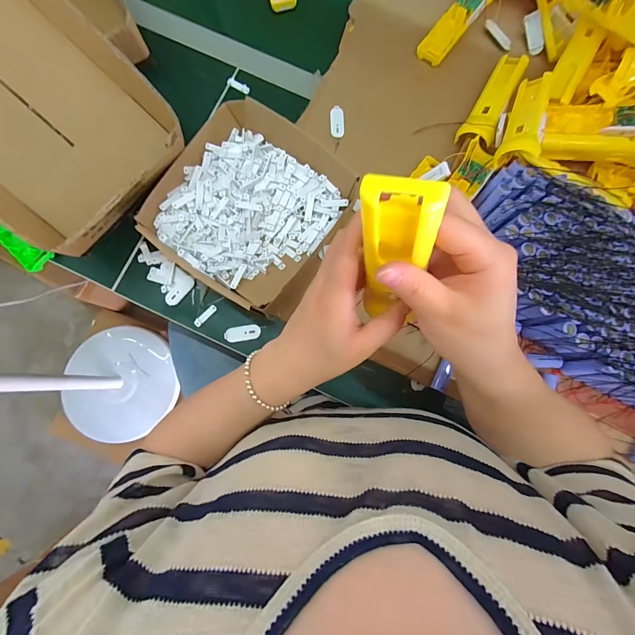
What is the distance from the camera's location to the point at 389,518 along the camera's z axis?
0.199 metres

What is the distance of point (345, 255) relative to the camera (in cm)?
22.5

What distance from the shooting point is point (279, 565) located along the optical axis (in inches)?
7.32

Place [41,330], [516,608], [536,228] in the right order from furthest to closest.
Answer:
[41,330] → [536,228] → [516,608]

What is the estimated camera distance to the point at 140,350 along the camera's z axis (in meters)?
1.152

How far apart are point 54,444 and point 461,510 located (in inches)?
57.05

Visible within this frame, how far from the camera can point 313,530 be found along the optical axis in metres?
0.202

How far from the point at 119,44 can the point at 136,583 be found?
61.4cm

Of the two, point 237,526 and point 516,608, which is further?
point 237,526

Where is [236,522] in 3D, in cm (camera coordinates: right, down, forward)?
(-5.2, 13.3, 21.4)

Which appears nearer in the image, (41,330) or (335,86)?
(335,86)

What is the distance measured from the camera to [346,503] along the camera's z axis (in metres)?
0.217

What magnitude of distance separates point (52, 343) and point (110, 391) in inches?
12.90

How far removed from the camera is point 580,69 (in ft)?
1.499

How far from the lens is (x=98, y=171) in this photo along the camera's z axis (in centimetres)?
47.2

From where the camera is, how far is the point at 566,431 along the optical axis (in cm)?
26.7

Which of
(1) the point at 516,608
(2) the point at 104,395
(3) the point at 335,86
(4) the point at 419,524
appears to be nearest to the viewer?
(1) the point at 516,608

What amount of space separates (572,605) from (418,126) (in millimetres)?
560

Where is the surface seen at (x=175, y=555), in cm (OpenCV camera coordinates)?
(-8.7, 14.7, 20.3)

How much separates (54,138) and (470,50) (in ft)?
2.084

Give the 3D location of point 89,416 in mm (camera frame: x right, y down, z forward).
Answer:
(-732, 319, 1055)

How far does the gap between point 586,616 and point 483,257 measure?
0.599 ft

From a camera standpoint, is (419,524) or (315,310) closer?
(419,524)
